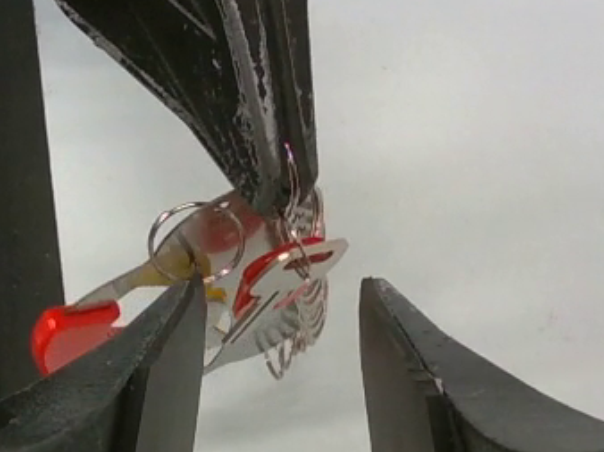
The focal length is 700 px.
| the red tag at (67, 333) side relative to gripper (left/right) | Left |
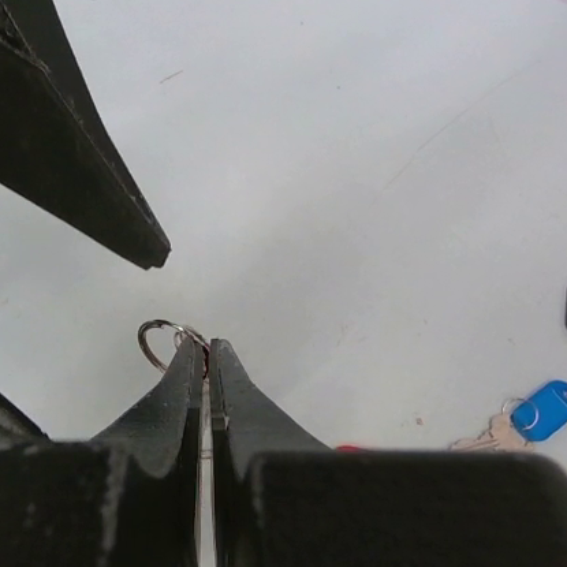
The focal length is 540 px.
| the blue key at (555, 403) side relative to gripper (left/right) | Right |
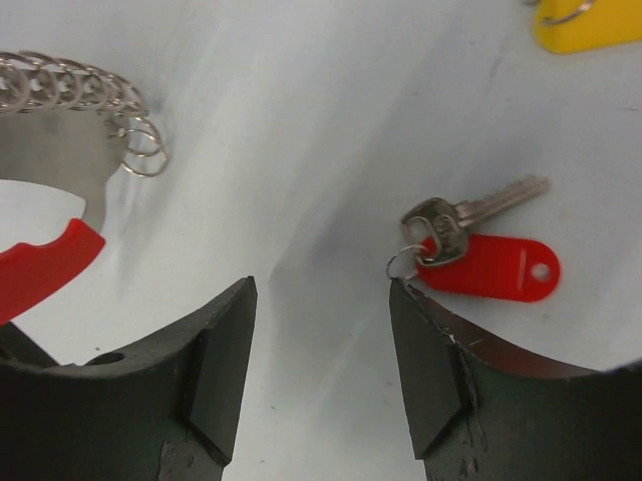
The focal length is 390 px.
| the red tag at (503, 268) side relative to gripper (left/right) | Right |
